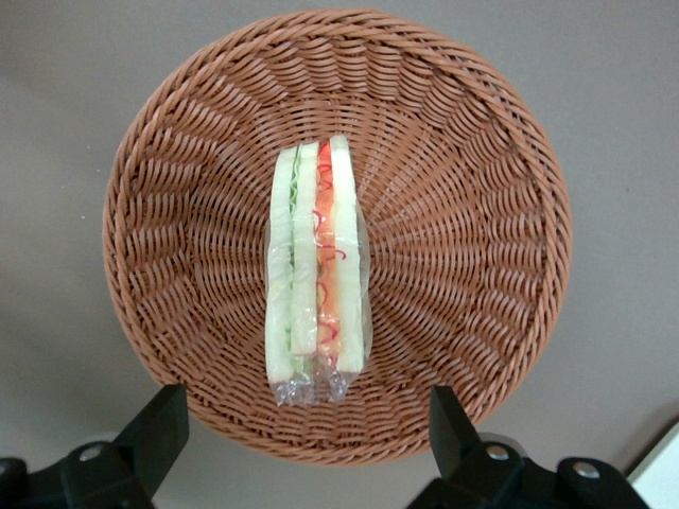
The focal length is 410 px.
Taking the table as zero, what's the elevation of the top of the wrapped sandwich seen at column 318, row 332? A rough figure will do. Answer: about 0.13 m
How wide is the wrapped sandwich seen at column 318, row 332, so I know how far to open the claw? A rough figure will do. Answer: about 0.05 m
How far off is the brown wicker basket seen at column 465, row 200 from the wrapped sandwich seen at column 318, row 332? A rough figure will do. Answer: about 0.15 m
